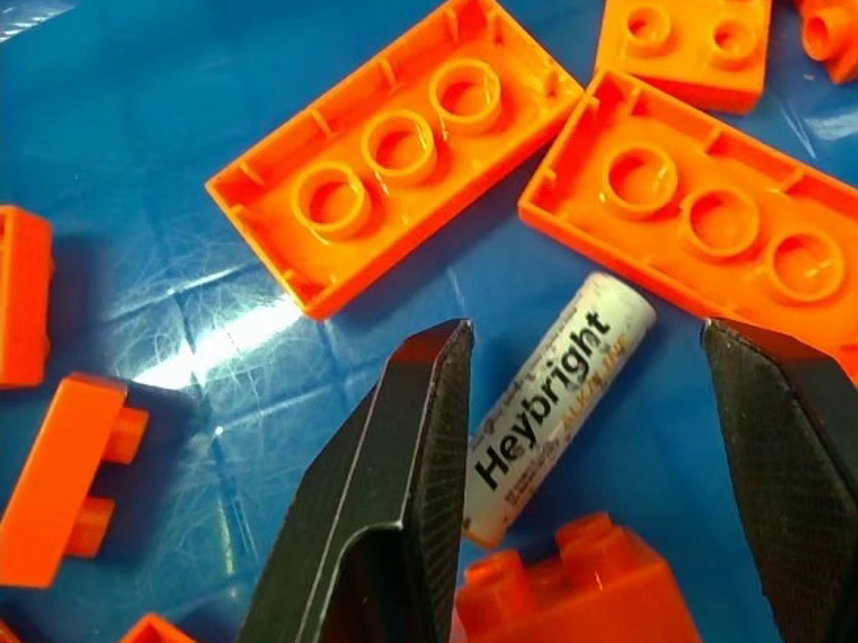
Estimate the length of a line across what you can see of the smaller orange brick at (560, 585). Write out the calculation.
True size ≈ 3.2 cm
Endpoints: (465, 585), (678, 585)
Size in pixels = 678 - 465 = 213 px
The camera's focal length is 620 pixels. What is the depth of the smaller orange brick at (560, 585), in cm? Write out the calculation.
Depth = focal length · true size / size in pixels = 620 · 3.2 / 213 = 9.3 cm
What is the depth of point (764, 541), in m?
0.08
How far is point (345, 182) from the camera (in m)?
0.12
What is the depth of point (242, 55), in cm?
13.3
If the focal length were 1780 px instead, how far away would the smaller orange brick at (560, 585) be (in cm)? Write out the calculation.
Depth = focal length · true size / size in pixels = 1780 · 3.2 / 213 = 26.7 cm
